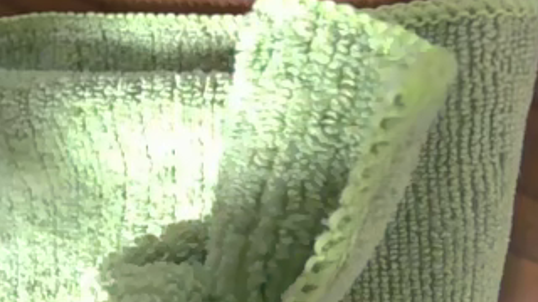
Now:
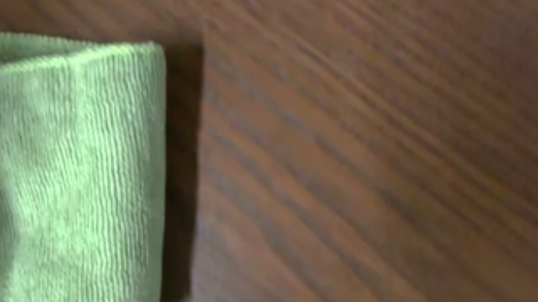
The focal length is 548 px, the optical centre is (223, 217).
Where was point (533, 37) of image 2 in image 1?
out of view
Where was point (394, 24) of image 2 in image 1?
out of view
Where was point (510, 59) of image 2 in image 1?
out of view
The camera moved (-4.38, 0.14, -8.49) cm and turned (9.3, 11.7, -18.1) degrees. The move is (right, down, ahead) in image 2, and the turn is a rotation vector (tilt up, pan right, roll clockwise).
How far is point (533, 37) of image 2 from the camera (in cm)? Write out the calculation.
Same point in image 1: out of view, so can't triangulate
Estimated depth ≈ 21.5 cm
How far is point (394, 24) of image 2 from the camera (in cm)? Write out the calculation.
Same point in image 1: out of view, so can't triangulate
Estimated depth ≈ 22.1 cm
